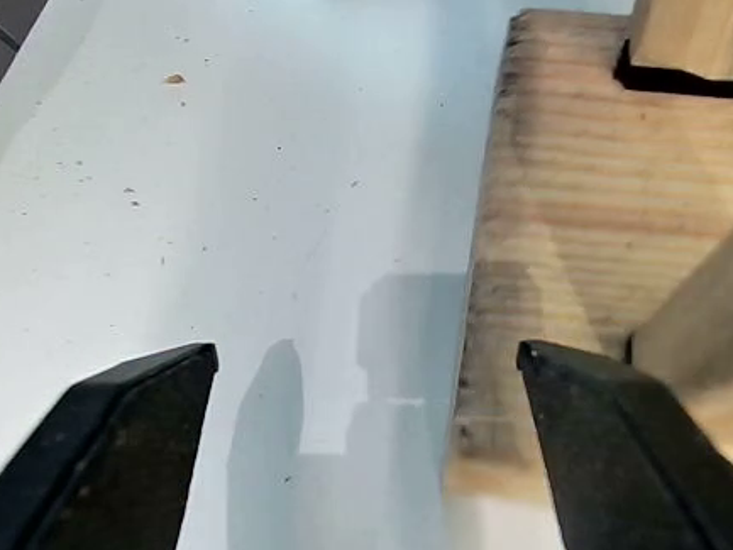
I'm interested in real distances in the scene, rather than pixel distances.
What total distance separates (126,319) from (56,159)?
71 millimetres

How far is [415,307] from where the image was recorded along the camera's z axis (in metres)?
0.14

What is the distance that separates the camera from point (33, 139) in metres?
0.19

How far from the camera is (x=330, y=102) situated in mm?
184

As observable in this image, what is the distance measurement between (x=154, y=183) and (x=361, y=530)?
125mm

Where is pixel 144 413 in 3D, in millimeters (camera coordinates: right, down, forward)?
(-32, 20, 73)

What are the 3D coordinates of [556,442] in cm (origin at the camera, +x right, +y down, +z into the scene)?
(3.1, 2.8, 8.1)

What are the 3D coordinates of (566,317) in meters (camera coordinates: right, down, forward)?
(0.044, 0.009, 0.112)

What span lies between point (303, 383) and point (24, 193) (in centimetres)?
11.7

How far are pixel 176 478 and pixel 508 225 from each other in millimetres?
90

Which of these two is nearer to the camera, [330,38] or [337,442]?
[337,442]

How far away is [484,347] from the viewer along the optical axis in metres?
0.11

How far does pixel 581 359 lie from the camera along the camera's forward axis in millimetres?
82

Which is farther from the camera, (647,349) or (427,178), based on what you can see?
(427,178)

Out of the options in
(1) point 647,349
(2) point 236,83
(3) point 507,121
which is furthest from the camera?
(2) point 236,83

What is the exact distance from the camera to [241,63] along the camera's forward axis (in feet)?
0.65

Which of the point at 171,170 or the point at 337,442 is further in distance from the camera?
the point at 171,170

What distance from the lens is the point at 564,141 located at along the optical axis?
0.450ft

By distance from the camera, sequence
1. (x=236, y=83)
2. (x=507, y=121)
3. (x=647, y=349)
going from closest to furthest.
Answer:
(x=647, y=349), (x=507, y=121), (x=236, y=83)

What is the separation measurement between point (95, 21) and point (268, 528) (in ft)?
0.68

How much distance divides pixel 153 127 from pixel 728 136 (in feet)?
0.57

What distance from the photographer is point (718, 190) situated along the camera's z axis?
125mm

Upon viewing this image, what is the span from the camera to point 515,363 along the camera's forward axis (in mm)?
108
